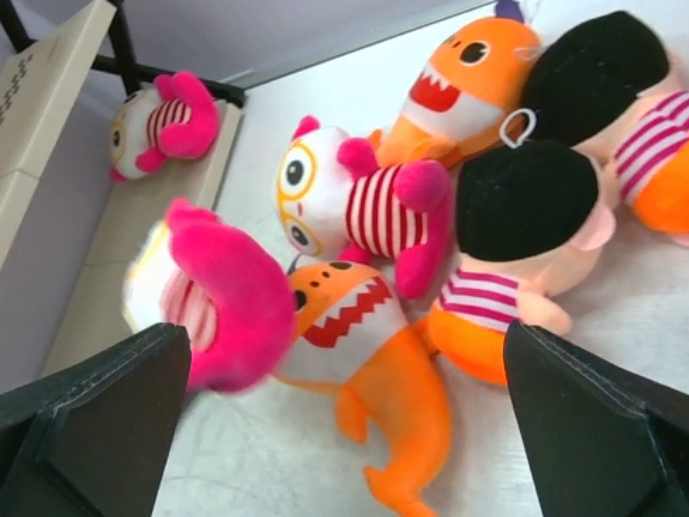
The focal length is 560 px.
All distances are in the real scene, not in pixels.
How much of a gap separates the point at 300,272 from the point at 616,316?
0.799ft

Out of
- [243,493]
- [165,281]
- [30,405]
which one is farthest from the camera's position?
[243,493]

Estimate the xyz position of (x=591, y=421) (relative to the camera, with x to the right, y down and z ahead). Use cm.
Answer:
(4.3, 2.9, 9.7)

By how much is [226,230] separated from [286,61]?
1.808ft

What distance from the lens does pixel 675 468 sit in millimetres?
72

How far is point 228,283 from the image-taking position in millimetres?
298

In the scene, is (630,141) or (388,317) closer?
(630,141)

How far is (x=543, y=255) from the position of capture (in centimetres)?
35.3

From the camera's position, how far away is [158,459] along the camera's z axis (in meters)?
0.129

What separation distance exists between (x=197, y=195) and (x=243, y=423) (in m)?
0.307

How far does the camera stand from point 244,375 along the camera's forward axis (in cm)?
30.7

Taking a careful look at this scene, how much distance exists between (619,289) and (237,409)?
37.2 cm

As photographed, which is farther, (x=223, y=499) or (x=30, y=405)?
(x=223, y=499)

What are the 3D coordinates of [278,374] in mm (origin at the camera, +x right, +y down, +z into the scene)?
(-52, 90, 435)

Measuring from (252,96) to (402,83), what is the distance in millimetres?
265

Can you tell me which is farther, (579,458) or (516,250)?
(516,250)

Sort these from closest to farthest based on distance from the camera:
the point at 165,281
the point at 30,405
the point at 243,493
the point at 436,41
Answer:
the point at 30,405 < the point at 165,281 < the point at 243,493 < the point at 436,41

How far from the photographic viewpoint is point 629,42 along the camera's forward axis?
0.376 meters

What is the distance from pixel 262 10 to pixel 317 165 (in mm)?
343

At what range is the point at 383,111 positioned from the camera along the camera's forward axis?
619mm

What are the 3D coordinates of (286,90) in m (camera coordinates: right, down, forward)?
(-0.078, -0.226, 0.749)

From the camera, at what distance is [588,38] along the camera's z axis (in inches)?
15.35

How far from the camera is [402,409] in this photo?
399 millimetres
